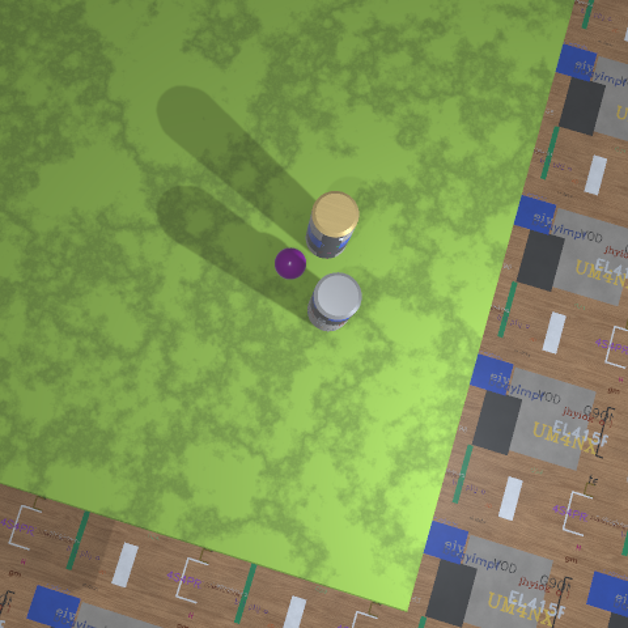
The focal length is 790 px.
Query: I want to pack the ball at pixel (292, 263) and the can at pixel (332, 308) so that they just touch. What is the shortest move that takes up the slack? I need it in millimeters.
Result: Around 28 mm
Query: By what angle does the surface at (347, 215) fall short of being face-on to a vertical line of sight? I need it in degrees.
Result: Around 1°
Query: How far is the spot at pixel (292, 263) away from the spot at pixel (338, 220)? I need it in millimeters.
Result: Around 110 mm
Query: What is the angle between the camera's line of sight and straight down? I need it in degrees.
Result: Around 8°
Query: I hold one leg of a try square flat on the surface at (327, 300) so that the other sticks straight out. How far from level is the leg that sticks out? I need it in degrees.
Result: Around 89°
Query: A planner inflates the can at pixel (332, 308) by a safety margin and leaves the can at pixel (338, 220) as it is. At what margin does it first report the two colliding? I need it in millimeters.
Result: Around 39 mm
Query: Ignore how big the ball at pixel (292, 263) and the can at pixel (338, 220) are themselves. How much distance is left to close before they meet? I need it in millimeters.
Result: Around 12 mm
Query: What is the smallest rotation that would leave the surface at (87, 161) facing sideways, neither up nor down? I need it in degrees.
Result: Around 90°
